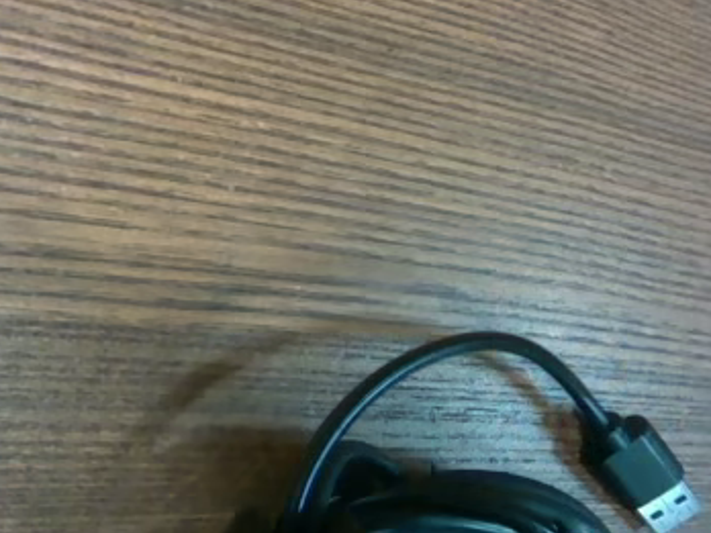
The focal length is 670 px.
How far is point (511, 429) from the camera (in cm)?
13.6
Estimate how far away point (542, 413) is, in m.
0.14
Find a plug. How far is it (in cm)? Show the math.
Location: (630, 458)
Opposite edges: (614, 494), (670, 450)
Apparent span = sqrt((670 - 614)^2 + (494 - 450)^2) = 71 px
Actual span ≈ 1.5 cm
Distance from the camera = focal length * actual span / apparent span = 670 * 1.5 / 71 = 14.2 cm
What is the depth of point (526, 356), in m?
0.13
